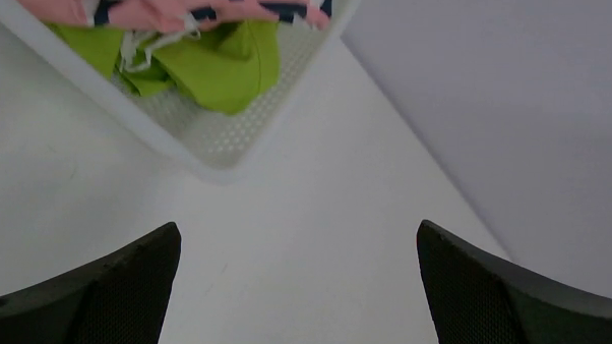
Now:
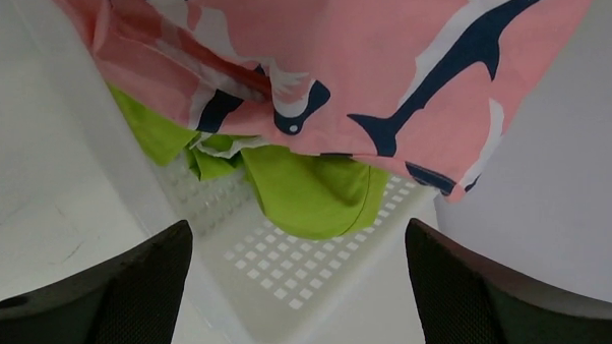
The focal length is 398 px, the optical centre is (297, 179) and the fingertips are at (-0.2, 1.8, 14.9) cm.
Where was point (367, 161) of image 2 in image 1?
[229, 11]
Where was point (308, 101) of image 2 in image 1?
out of view
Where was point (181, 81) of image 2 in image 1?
out of view
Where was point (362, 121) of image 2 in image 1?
out of view
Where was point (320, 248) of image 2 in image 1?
[253, 112]
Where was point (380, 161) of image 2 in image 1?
[237, 7]
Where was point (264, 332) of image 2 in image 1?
[220, 164]
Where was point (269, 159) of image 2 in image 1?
[176, 51]
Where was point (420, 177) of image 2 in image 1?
[280, 11]
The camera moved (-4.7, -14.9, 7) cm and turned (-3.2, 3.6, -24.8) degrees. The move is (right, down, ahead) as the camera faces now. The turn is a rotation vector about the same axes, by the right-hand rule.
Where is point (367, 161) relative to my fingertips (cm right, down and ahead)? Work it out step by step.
In image 1: (229, 11)
Lens distortion: small
Corrected for the turn = (229, 11) rotated by (3.2, -3.6, 24.8) degrees = (286, -36)
Shift in y = -36 - 161 = -197 px
Pixels from centre = -36 - 179 = -215 px
Depth = (focal length * move down - pixels from centre * move ahead) / shift = (398 * (-14.9) - (-215) * 7) / (-197) = (-5930.2 - (-1505)) / (-197) = -4425.2 / (-197) = 22.5 cm
Right of the camera = (x - centre x) * depth / focal length = (367 - 297) * 22.5 / 398 = 4.0 cm
Down from the camera = (y - centre y) * depth / focal length = (161 - 179) * 22.5 / 398 = -1.0 cm
From the fingertips = (right, down, depth) - fingertips = (4.0, -1.0, 22.5) - (-0.2, 1.8, 14.9) = (4.2, -2.8, 7.6) cm
Between the fingers? no
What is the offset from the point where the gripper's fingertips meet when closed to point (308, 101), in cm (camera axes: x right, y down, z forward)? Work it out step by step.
In image 1: out of view, so can't triangulate
Estimated depth: about 17.2 cm
Right of the camera = (x - centre x) * depth / focal length = (308 - 297) * 17.2 / 398 = 0.5 cm
Down from the camera = (y - centre y) * depth / focal length = (101 - 179) * 17.2 / 398 = -3.4 cm
From the fingertips = (right, down, depth) - fingertips = (0.5, -3.4, 17.2) - (-0.2, 1.8, 14.9) = (0.7, -5.2, 2.3) cm
Between the fingers? no
